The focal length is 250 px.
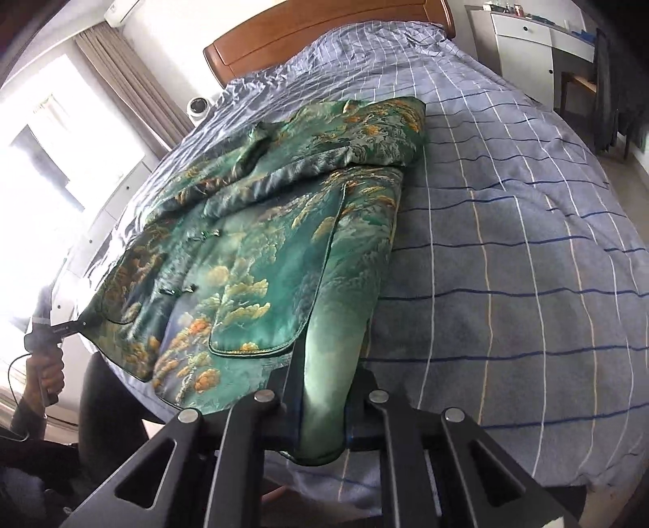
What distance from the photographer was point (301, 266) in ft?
0.63

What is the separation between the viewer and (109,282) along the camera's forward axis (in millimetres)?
360

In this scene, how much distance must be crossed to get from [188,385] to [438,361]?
0.699 feet

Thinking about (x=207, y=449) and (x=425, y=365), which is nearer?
(x=207, y=449)

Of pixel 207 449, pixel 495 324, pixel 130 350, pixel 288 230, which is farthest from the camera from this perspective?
pixel 130 350

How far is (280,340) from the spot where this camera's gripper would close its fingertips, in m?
0.05

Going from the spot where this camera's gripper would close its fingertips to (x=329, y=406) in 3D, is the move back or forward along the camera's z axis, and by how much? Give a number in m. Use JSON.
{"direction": "back", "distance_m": 0.050}

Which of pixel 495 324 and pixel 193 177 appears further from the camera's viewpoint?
pixel 193 177

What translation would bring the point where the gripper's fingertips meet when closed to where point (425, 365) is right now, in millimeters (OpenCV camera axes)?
(73, 22, 28)

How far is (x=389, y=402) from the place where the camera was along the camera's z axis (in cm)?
7.3

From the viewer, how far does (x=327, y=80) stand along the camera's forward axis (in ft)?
2.38

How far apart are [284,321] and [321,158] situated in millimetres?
189

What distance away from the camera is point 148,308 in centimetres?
29.3

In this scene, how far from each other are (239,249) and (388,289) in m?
0.16

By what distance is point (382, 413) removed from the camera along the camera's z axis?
69 mm

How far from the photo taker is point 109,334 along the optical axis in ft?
1.09

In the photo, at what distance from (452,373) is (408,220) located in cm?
14.7

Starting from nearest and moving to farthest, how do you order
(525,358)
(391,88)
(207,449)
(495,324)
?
(207,449)
(525,358)
(495,324)
(391,88)

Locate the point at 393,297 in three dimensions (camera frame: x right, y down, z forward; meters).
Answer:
(0.059, 0.012, 0.192)

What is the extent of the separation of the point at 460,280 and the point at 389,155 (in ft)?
0.48

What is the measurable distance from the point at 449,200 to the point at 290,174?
0.18m

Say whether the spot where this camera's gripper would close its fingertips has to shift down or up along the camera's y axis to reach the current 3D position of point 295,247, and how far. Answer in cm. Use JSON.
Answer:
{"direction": "up", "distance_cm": 6.5}

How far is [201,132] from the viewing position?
39.31 inches

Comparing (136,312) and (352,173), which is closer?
(352,173)

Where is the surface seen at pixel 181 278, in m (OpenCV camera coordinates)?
(-0.180, -0.005, 0.294)

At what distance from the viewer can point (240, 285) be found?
0.22 meters

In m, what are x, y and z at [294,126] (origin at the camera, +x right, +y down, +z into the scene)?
(-0.052, -0.326, 0.447)
